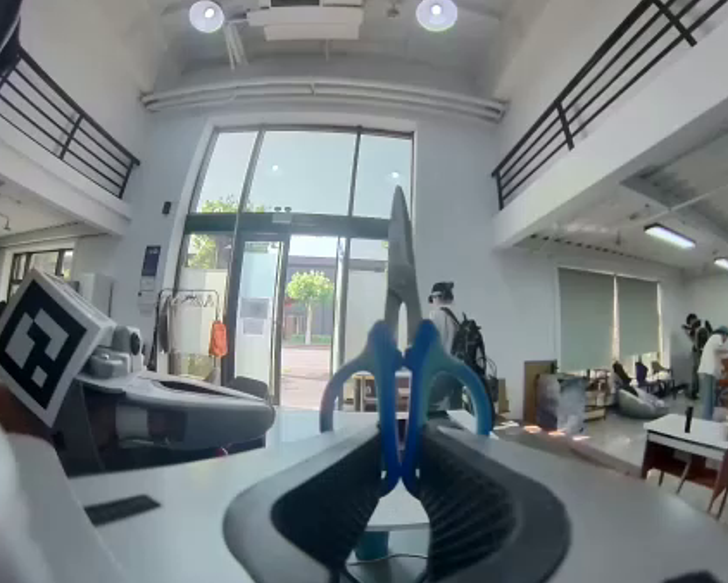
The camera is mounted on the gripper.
At what distance from the camera does the surface at (513,302) appear? Tell me briefly.
Around 3.39 m.

How far into the scene is the surface at (483,219), counting from the camera? Tell me briefly.
Depth: 3.56 m.

Could you work out the distance between the surface at (259,275) and the surface at (483,219)? Tell me briefly.
Roughly 3.38 m in a straight line.

How far is the surface at (240,88) from where the picture was taken? Tell me briefly.
Depth: 3.52 m.

If I'm looking through this camera, how far away is the surface at (449,109)? Tell me briefly.
That's 3.73 m.

